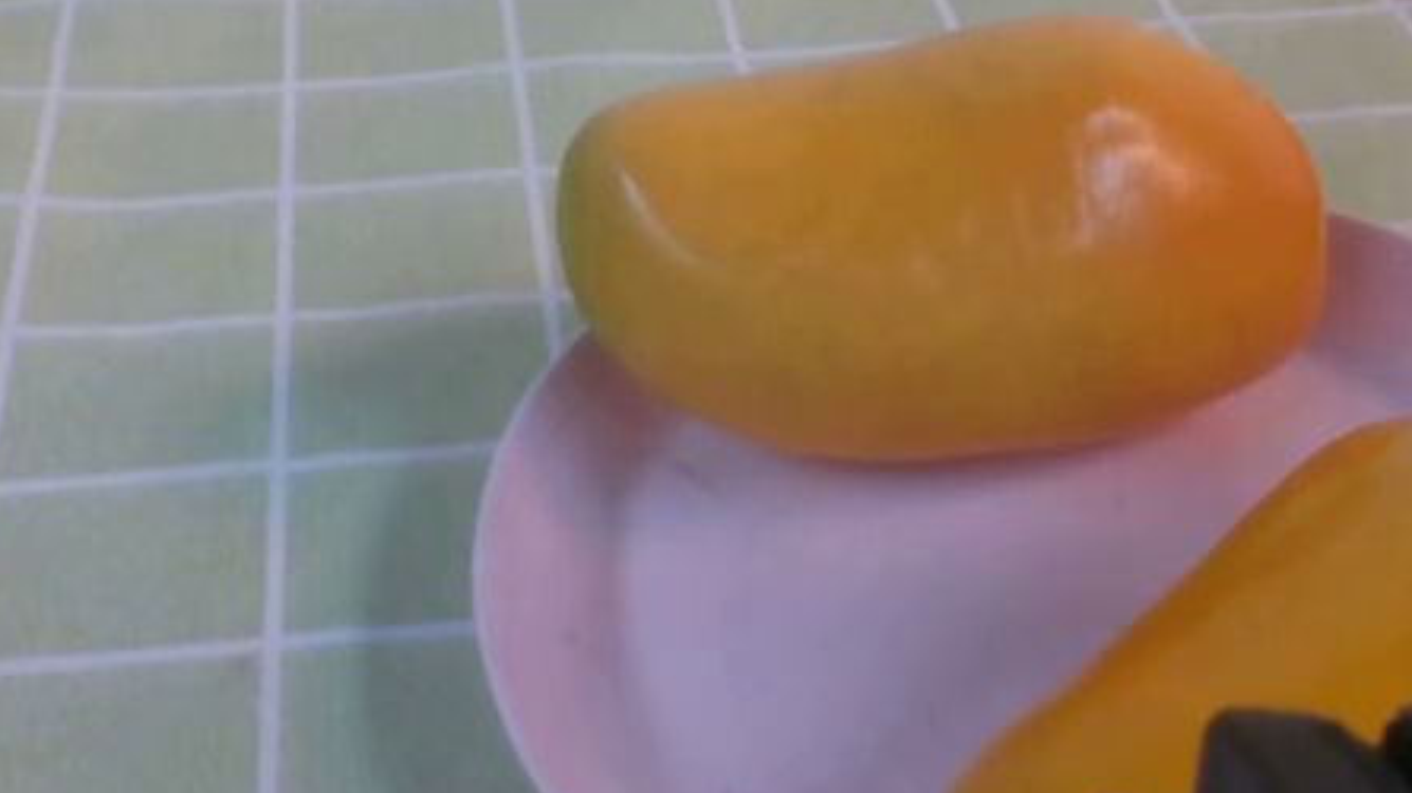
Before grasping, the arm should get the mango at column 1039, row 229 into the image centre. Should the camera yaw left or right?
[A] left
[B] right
[B]
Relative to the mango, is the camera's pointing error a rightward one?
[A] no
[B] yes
[A]
